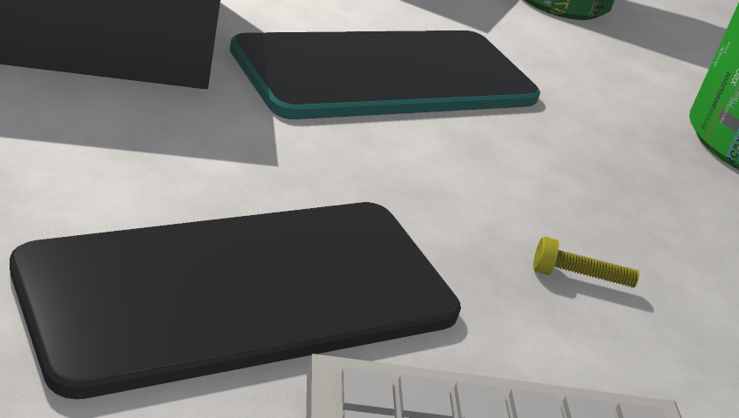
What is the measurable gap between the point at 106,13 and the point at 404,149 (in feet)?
0.495

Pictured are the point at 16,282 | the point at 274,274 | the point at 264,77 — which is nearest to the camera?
the point at 16,282

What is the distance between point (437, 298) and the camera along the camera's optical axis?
383 mm

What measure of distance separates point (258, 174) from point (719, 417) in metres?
0.210

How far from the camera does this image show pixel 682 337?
1.344 feet

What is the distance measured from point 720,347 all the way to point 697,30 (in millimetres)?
351

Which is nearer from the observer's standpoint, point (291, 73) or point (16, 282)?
point (16, 282)

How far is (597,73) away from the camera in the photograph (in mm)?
605

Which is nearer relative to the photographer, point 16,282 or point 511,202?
point 16,282

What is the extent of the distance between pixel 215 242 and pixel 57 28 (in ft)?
0.491

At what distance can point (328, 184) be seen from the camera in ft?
1.464

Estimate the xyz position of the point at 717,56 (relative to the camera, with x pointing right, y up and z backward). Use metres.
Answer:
(0.187, 0.082, -0.545)

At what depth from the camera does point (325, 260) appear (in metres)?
0.387

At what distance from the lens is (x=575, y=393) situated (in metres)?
0.347

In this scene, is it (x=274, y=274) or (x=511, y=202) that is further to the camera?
(x=511, y=202)

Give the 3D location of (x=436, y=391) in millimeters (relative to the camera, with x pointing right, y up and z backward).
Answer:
(22, -59, -329)

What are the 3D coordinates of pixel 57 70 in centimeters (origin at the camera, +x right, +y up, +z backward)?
(-14.6, 6.5, -47.5)

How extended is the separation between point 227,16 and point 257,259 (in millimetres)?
223

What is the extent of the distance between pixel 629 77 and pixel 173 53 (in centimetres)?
28.2

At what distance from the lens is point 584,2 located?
0.655 m

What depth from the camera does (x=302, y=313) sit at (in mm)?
360

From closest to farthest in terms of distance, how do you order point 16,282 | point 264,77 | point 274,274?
point 16,282 < point 274,274 < point 264,77

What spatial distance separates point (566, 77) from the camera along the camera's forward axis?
1.940ft
